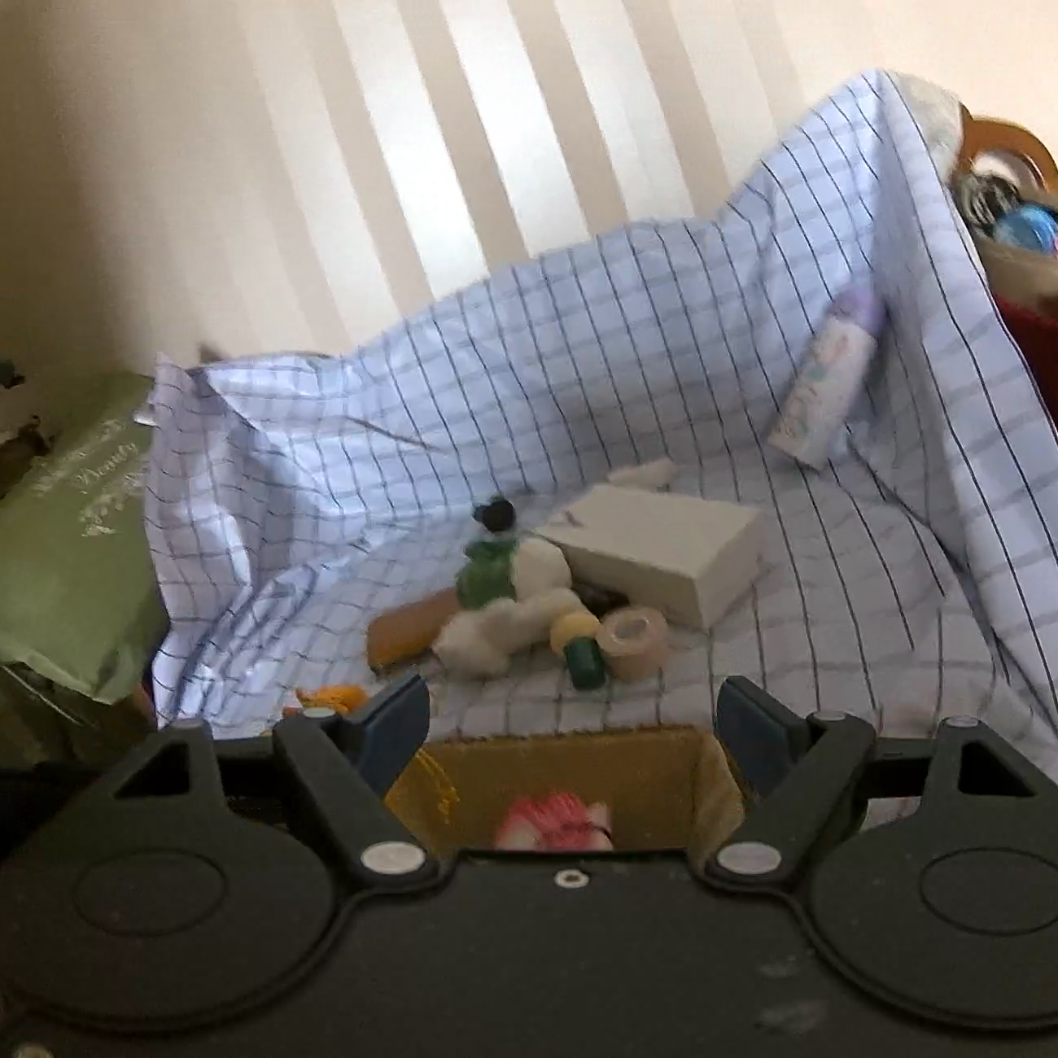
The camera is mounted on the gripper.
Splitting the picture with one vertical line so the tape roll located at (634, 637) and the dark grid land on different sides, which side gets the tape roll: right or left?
left
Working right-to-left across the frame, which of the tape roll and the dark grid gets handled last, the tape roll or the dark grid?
the tape roll
